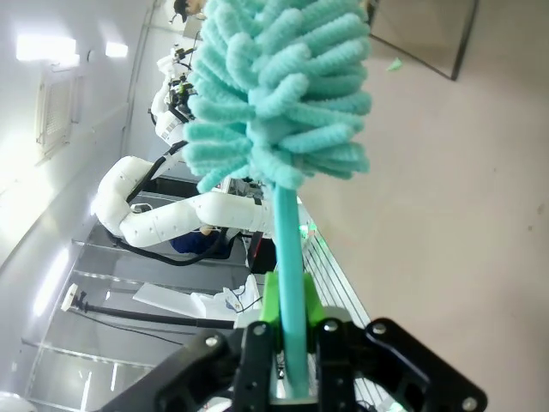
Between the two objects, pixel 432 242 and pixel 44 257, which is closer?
pixel 432 242

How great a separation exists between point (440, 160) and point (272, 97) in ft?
1.152

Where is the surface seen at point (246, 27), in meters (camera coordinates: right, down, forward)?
(-0.010, -0.065, 0.095)

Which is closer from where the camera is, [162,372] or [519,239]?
[162,372]

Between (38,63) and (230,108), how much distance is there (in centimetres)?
277.4

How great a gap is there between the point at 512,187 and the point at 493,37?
0.632 ft

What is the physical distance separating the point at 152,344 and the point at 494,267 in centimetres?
325.8

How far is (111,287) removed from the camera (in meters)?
3.307

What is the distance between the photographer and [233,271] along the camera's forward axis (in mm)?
4572

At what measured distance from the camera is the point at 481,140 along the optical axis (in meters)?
0.301

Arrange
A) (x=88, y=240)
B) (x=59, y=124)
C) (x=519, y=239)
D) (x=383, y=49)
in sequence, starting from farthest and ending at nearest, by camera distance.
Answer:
(x=88, y=240), (x=59, y=124), (x=383, y=49), (x=519, y=239)

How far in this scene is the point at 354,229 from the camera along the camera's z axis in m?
0.548

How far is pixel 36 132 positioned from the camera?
6.729ft

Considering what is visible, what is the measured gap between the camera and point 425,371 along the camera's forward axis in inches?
2.93

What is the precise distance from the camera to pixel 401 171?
17.51 inches

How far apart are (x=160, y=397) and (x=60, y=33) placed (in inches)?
122.67

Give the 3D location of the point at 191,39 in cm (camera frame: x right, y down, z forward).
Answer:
(-158.3, -329.9, 509.1)

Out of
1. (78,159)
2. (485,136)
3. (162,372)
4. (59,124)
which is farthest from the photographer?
(78,159)

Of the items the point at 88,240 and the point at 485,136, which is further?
the point at 88,240

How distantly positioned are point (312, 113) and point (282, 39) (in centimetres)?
2.9

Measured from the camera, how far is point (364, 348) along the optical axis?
0.313 ft

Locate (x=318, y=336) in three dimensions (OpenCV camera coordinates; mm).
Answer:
(15, 42, 99)

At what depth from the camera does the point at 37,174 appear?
2215mm
